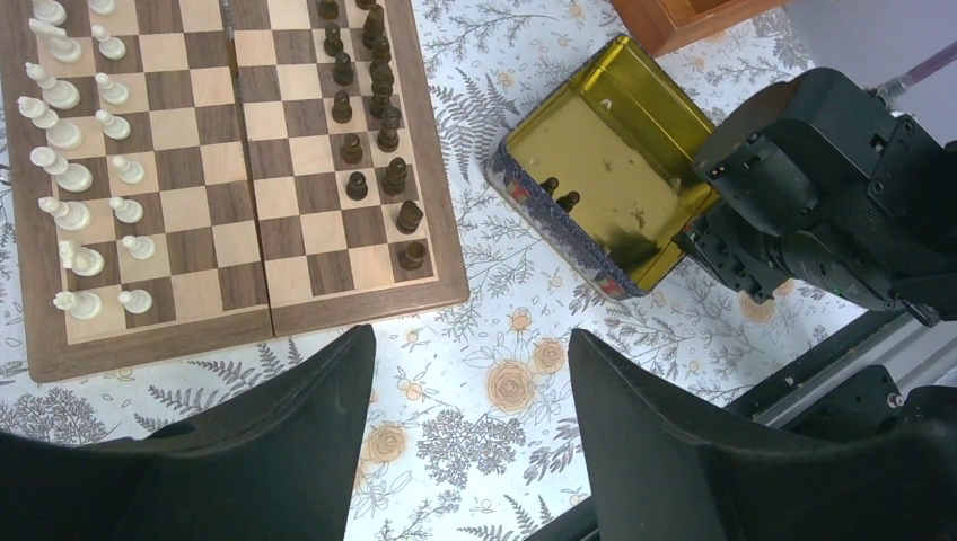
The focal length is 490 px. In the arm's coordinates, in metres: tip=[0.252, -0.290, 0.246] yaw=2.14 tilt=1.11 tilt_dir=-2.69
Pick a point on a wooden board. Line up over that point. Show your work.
Wooden board: pixel (333, 241)
Spot straight below the gripper: (402, 366)
Offset right in the picture ≈ -0.057 m
Offset up in the picture ≈ 0.089 m
Picture right, in the arm's axes = (cos(yaw), sin(yaw)) = (cos(2.14), sin(2.14)) = (-0.539, 0.842)
Picture up, in the arm's axes = (-sin(yaw), cos(yaw)) = (-0.842, -0.539)
Move = offset right × picture right + offset up × picture up = -0.057 × (-0.539, 0.842) + 0.089 × (-0.842, -0.539) = (-0.044, -0.096) m
New position = tip + move = (0.252, -0.290) + (-0.044, -0.096) = (0.208, -0.386) m
Length of the move = √((-0.044)² + (-0.096)²) = 0.106 m
Already lined up (within 0.02 m)? 0.106 ≥ 0.02, so no
